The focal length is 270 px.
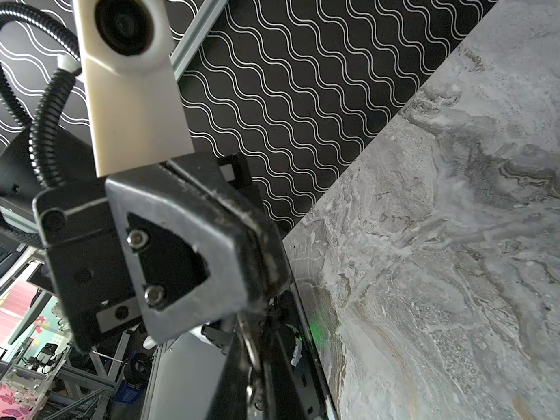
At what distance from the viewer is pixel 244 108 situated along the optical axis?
553 millimetres

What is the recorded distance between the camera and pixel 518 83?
39.1cm

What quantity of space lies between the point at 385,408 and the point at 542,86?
1.339 feet

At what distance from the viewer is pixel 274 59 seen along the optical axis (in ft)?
1.718

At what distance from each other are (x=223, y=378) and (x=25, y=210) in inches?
6.43

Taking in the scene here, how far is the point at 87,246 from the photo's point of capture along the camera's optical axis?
0.343ft

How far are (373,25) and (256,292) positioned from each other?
62.8 centimetres

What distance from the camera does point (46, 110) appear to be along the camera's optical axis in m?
0.123

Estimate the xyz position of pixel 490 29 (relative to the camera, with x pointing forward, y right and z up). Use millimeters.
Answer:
(479, 353, 288)

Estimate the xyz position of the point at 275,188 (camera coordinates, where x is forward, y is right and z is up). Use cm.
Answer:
(65.4, -1.6, 5.0)

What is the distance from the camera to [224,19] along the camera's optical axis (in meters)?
0.472

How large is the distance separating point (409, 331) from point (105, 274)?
0.334 metres

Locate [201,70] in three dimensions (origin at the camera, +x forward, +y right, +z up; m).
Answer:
(0.501, -0.153, 0.254)

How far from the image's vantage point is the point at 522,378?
0.255m

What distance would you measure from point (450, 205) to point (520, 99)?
0.517ft

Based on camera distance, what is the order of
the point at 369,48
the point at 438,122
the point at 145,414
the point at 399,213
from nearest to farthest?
the point at 399,213, the point at 438,122, the point at 369,48, the point at 145,414

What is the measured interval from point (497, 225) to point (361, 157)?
28.4 cm

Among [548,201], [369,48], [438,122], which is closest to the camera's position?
[548,201]

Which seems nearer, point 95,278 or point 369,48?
point 95,278

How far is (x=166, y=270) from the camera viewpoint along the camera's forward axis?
0.102 meters

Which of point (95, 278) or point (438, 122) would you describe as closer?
point (95, 278)

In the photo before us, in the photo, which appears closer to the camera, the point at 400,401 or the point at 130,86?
the point at 130,86

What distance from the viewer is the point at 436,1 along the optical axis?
0.544 metres
